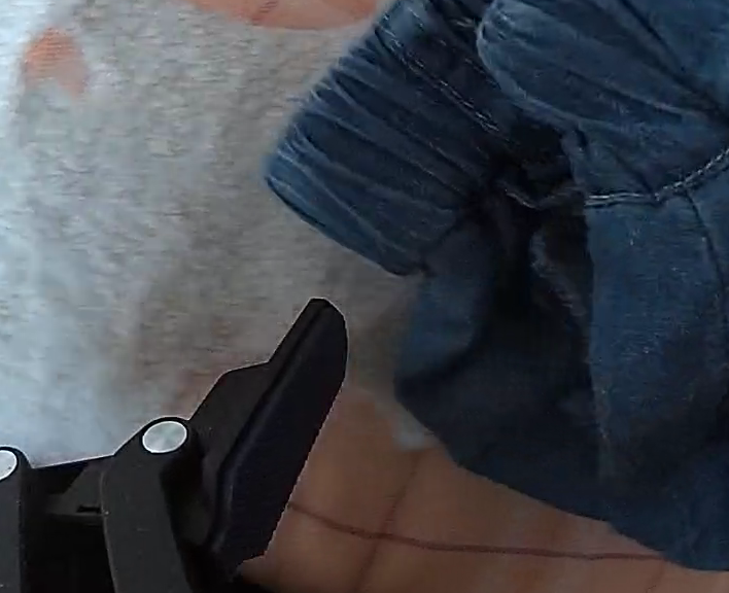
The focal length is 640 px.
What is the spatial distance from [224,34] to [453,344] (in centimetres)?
8.8

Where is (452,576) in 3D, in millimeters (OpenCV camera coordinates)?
(16, 66, 139)

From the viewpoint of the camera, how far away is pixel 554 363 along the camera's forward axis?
0.121m

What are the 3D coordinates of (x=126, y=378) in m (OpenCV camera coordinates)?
(-0.049, 0.018, 0.123)

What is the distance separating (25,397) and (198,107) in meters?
0.073

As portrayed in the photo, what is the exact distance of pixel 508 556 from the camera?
5.56 inches

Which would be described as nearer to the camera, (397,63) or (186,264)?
(397,63)

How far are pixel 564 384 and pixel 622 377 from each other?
0.085ft

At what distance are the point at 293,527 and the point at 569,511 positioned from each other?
0.206 feet

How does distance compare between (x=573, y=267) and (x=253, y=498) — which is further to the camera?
(x=573, y=267)

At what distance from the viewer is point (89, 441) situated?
0.391 feet

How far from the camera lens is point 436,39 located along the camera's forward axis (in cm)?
10.3

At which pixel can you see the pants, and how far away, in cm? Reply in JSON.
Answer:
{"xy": [643, 74], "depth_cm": 7.9}

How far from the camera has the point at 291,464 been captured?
98 mm

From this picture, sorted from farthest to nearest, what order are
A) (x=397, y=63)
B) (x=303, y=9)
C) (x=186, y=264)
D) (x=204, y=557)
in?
(x=303, y=9) → (x=186, y=264) → (x=397, y=63) → (x=204, y=557)

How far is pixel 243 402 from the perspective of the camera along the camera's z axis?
9.3 centimetres

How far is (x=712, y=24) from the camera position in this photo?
0.073 m

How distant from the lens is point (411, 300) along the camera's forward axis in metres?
0.144
